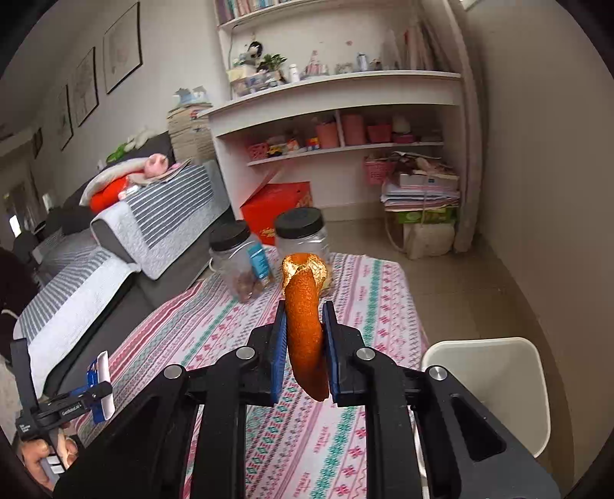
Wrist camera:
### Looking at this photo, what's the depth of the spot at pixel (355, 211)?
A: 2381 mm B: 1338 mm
B

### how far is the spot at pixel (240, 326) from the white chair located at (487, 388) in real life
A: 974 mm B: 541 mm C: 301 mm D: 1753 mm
B

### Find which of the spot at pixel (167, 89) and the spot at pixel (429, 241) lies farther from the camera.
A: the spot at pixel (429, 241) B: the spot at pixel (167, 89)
B

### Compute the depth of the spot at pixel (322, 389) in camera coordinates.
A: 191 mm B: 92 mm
B

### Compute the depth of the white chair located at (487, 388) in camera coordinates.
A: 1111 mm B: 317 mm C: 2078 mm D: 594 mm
B

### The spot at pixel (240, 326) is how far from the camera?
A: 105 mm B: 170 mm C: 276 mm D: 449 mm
D

